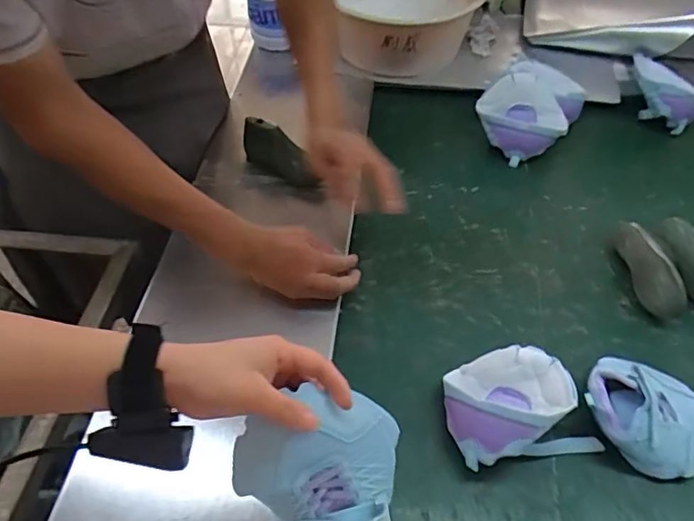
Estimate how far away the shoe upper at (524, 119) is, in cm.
89.8
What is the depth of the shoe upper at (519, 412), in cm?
59.7
